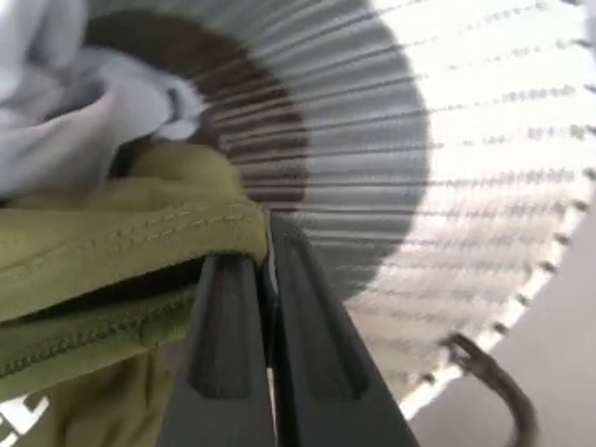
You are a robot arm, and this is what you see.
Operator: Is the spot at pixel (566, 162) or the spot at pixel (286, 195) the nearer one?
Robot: spot at pixel (566, 162)
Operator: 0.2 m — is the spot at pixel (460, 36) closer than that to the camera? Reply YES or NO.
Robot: NO.
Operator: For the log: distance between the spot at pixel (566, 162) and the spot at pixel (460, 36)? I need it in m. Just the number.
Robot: 0.14
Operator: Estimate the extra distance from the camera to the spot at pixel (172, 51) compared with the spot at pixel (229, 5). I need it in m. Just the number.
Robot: 0.09
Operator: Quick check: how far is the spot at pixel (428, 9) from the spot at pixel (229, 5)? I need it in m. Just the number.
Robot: 0.17
